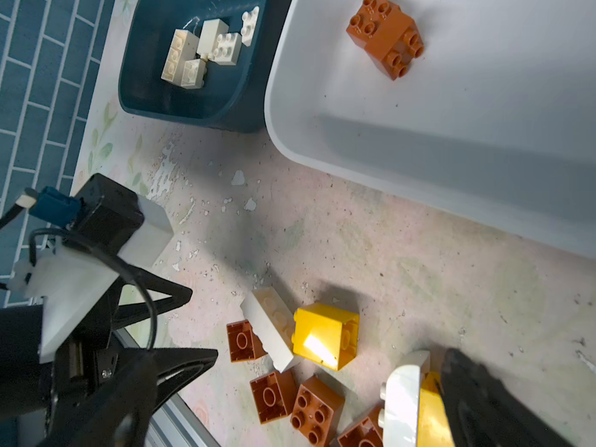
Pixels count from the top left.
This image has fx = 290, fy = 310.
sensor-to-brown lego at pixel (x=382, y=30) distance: 21.0 centimetres
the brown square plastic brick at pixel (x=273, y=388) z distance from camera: 24.5 centimetres
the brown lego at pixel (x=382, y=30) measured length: 6.0 centimetres
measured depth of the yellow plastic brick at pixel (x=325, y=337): 21.1 centimetres
